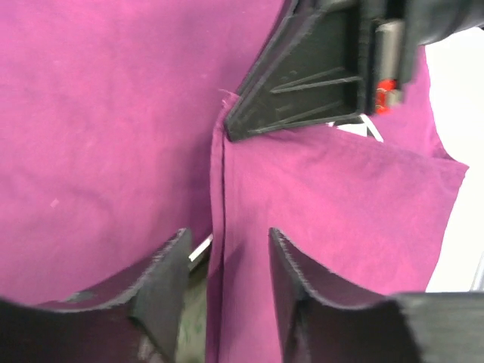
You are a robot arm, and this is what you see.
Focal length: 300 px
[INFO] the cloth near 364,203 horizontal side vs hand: right
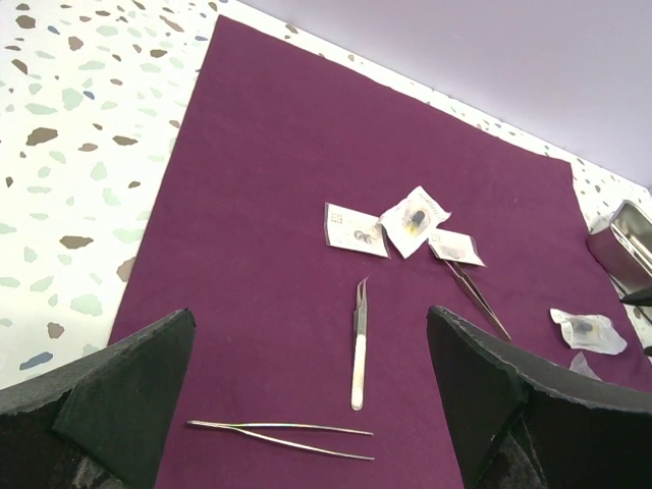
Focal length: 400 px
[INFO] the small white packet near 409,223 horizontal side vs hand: right
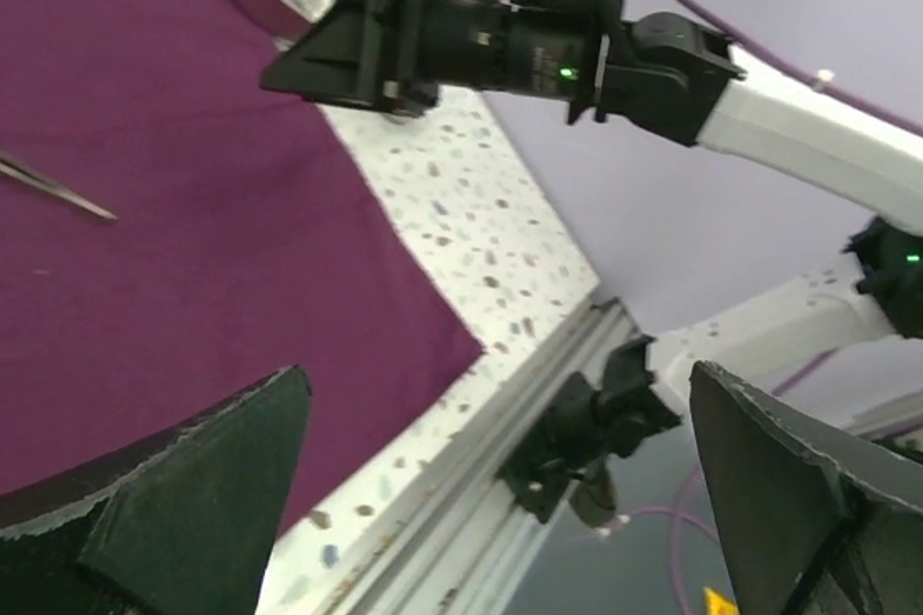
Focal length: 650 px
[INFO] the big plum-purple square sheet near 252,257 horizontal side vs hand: left
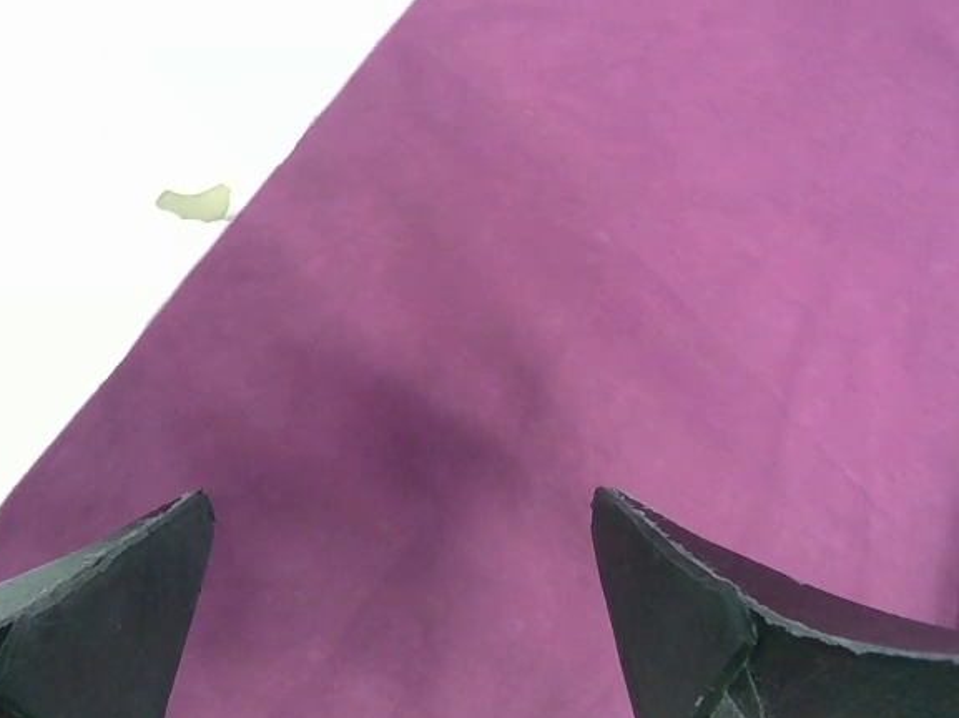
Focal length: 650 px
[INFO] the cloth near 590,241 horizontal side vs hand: right
